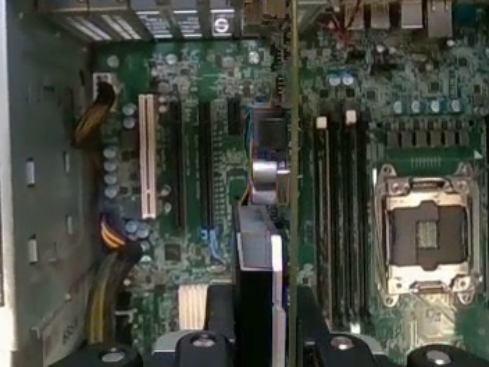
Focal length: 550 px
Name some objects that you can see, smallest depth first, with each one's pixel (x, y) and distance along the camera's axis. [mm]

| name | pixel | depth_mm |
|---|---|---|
| black memory module slot | [360, 185] | 388 |
| black memory module slot | [324, 228] | 389 |
| black memory module slot | [338, 252] | 389 |
| black memory module slot | [349, 268] | 389 |

